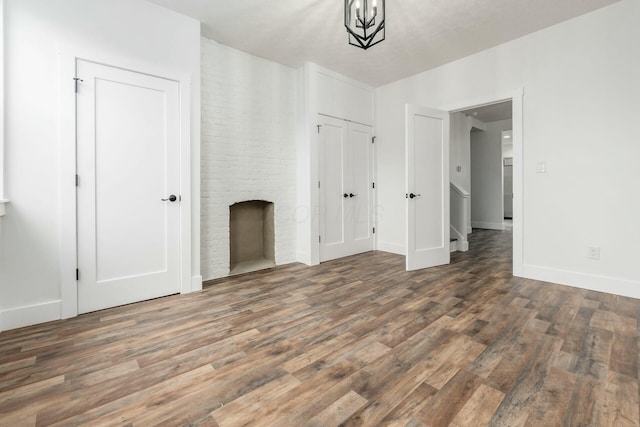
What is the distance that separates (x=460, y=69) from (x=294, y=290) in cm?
359

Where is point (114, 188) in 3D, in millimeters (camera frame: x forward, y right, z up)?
(2572, -1812, 220)

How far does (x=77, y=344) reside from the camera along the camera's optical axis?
6.36 feet

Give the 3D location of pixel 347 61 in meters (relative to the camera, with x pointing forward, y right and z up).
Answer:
(3.96, 0.37, 2.06)

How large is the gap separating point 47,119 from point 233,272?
2299mm

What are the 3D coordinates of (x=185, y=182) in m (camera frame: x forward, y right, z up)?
(2.93, -1.35, 0.31)

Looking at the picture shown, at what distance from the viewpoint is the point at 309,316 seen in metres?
2.33

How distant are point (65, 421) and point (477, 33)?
455cm

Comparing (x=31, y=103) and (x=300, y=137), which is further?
(x=300, y=137)

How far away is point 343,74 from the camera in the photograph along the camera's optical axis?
4387 millimetres

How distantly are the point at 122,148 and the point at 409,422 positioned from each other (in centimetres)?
293

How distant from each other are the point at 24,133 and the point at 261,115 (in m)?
2.30

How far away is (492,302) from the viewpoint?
2.59 meters

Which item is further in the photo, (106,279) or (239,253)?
(239,253)

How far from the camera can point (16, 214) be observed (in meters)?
2.19

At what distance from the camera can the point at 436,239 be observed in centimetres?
399

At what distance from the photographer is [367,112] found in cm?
483

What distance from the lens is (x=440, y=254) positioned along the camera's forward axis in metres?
3.98

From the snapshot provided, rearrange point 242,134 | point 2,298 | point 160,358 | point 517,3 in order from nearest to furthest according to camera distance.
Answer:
point 160,358
point 2,298
point 517,3
point 242,134

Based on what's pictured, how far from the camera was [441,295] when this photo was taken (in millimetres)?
2779

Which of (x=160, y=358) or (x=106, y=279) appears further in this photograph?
(x=106, y=279)

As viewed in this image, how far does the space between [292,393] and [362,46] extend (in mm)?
2411

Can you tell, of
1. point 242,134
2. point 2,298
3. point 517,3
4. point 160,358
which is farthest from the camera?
point 242,134
